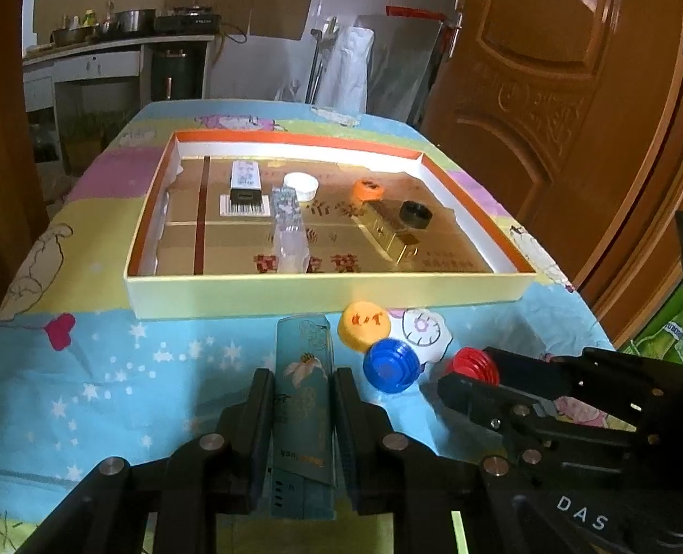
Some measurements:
Work out how far pixel 391,207 is from the camera's viewpoint. Answer in millimetres. Number only.
Answer: 317
Check the photo: how much farther is pixel 422,329 than pixel 94,432, in millimetres? Number only.
Answer: 99
Which is the closer of the two, pixel 362,341 or pixel 133,490?
Answer: pixel 133,490
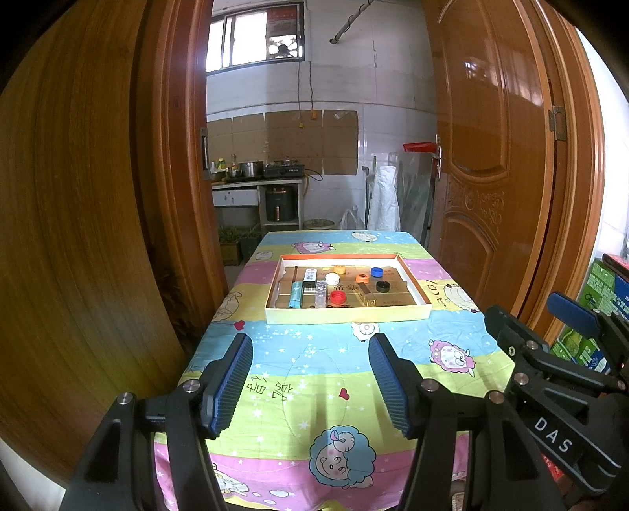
Work out how far pixel 152,114 is from the camera's viewpoint. Answer in millimetres. Number only.
Answer: 231
Check the photo: how much farther is pixel 389,283 than pixel 311,339, in millimetres? Number only.
Answer: 142
Which is the closer of the two, pixel 484,203 or pixel 218,134?
Answer: pixel 484,203
